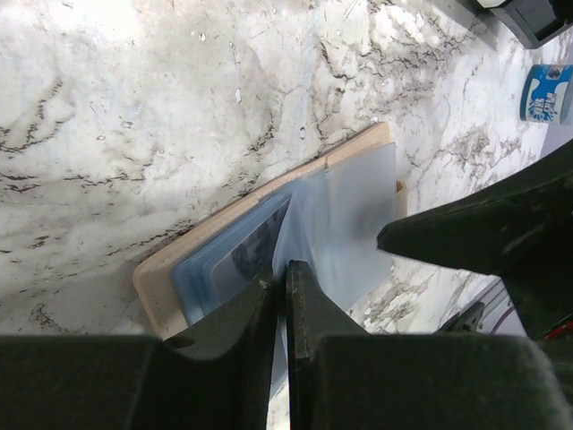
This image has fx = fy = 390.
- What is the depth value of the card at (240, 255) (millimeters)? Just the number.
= 154
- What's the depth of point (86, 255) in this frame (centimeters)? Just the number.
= 11.9
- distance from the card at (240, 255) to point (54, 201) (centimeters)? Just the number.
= 6.8
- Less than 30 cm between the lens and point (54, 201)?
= Yes
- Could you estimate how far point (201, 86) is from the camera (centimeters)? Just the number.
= 13.3
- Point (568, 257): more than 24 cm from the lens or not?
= No
